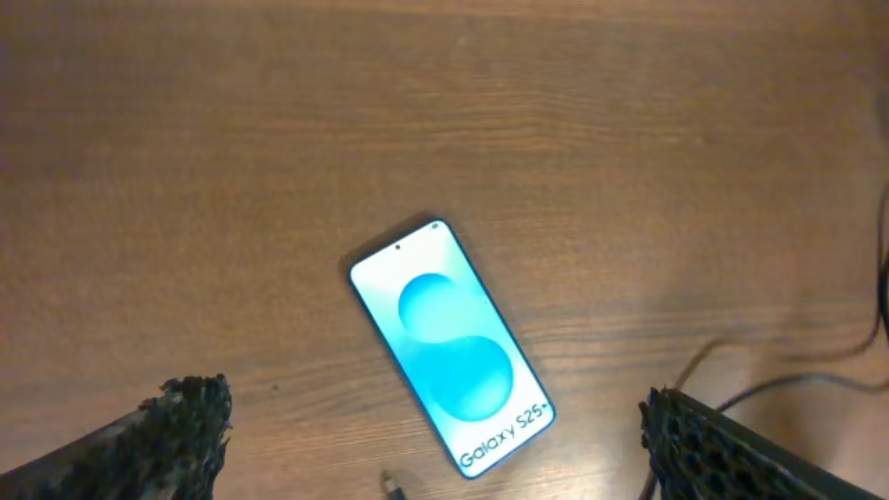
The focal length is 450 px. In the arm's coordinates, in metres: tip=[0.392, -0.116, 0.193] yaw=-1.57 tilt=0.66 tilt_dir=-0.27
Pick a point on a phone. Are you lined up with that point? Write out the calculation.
Phone: pixel (479, 393)
Spot straight below the gripper: (380, 356)
Gap right in the picture: about 0.064 m
Gap up in the picture: about -0.023 m
Picture right, in the arm's axes = (cos(yaw), sin(yaw)) = (cos(-1.57), sin(-1.57)) = (0.001, -1.000)
Picture up, in the arm's axes = (-sin(yaw), cos(yaw)) = (1.000, 0.001)
Move = gap right * picture right + gap up * picture up = 0.064 * (0.001, -1.000) + (-0.023) * (1.000, 0.001) = (-0.023, -0.064) m
New position = tip + move = (0.392, -0.116) + (-0.023, -0.064) = (0.369, -0.180) m
Distance to move = sqrt((-0.023)^2 + (-0.064)^2) = 0.068 m
Lined up (within 0.02 m)? 0.068 >= 0.02, so no
